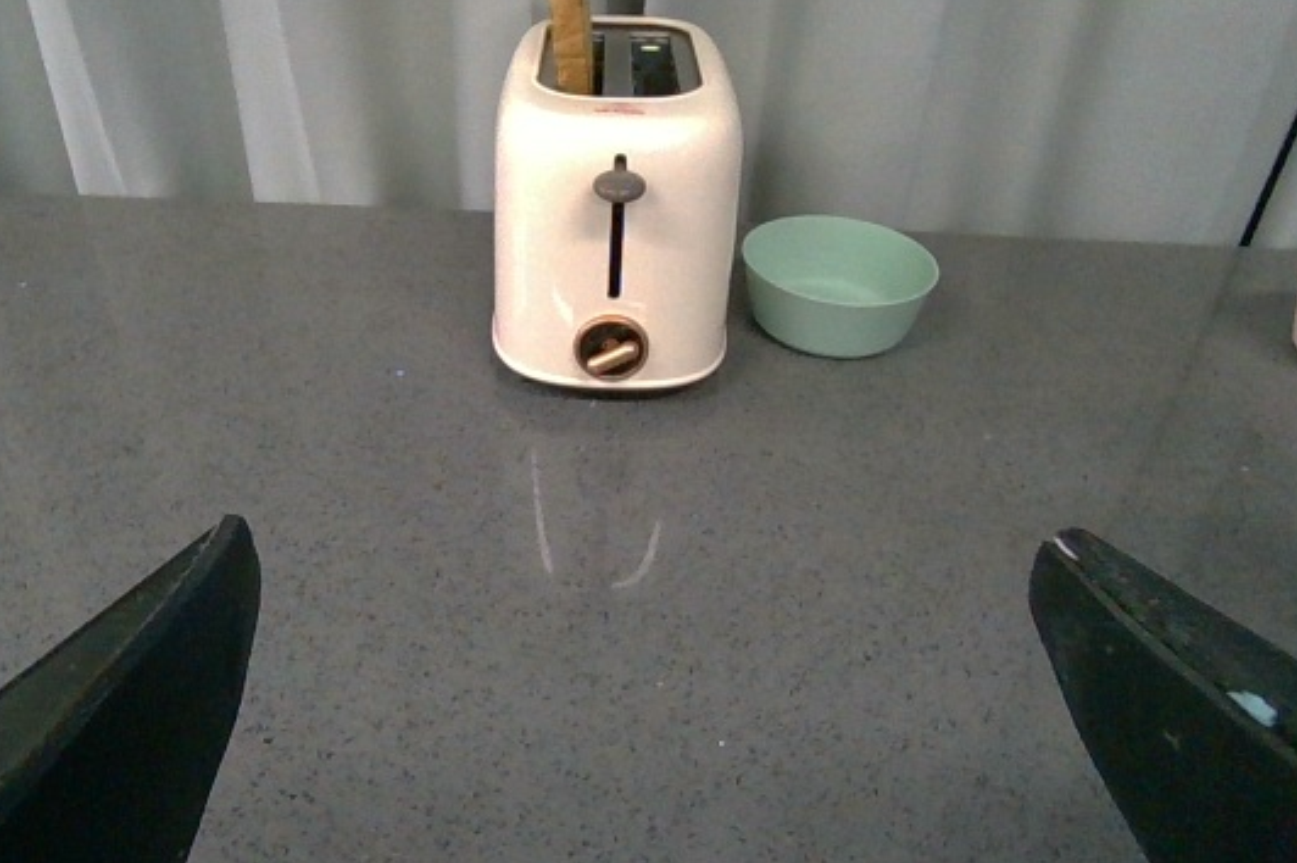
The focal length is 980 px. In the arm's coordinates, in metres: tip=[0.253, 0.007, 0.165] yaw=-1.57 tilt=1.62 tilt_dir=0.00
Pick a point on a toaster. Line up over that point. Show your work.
Toaster: at (618, 179)
Where the gripper would land: below the picture
Gap right in the picture ≈ 0.028 m
Gap up in the picture ≈ 0.361 m
Picture right, in the arm's axes = (cos(yaw), sin(yaw)) = (cos(-1.57), sin(-1.57)) = (0.001, -1.000)
Picture up, in the arm's axes = (-sin(yaw), cos(yaw)) = (1.000, 0.001)
Move = gap right × picture right + gap up × picture up = 0.028 × (0.001, -1.000) + 0.361 × (1.000, 0.001) = (0.361, -0.028) m
Target = tip + move = (0.253, 0.007) + (0.361, -0.028) = (0.614, -0.021) m
Distance to move = √(0.361² + (-0.028)²) = 0.362 m
Already lined up (within 0.02 m)? 0.362 ≥ 0.02, so no
